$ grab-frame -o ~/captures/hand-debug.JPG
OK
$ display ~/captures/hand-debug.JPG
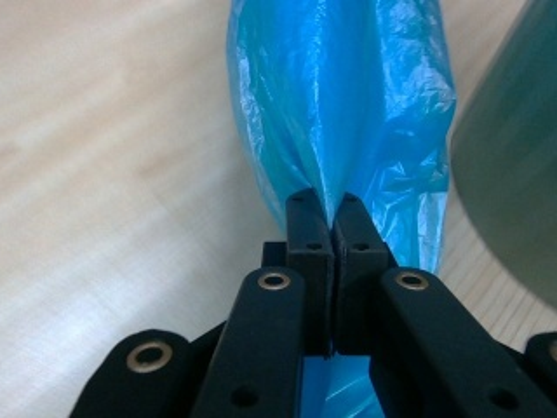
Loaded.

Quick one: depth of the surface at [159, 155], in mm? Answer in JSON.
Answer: {"estimate_mm": 191}
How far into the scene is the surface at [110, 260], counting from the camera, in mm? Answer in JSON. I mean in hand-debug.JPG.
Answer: {"estimate_mm": 166}
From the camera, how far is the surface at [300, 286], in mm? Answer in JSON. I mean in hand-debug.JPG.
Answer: {"estimate_mm": 71}
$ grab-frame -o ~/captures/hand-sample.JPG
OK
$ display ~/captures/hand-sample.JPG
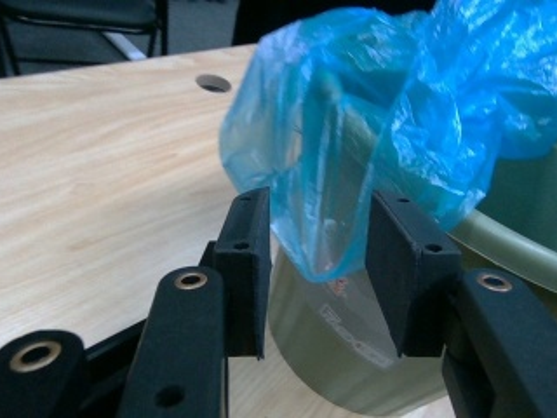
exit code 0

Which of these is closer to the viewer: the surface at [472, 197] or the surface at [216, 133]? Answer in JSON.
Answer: {"estimate": "surface at [472, 197]"}
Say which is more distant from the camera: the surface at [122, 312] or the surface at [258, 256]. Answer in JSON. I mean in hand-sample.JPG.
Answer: {"estimate": "surface at [122, 312]"}
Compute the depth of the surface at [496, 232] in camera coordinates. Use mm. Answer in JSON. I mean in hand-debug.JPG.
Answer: {"estimate_mm": 173}
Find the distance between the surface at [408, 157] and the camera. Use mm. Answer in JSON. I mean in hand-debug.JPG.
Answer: {"estimate_mm": 136}
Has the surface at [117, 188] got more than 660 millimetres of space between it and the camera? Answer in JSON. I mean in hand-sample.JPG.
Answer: {"estimate": false}
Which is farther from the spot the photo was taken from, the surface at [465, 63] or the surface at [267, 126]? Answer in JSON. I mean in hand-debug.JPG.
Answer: {"estimate": "surface at [465, 63]"}
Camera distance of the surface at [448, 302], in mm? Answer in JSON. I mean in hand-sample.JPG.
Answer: {"estimate_mm": 75}
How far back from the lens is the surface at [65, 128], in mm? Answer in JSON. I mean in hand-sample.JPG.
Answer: {"estimate_mm": 391}
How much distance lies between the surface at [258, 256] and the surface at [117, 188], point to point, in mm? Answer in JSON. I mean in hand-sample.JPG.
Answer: {"estimate_mm": 310}
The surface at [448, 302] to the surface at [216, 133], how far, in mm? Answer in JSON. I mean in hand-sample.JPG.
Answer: {"estimate_mm": 410}
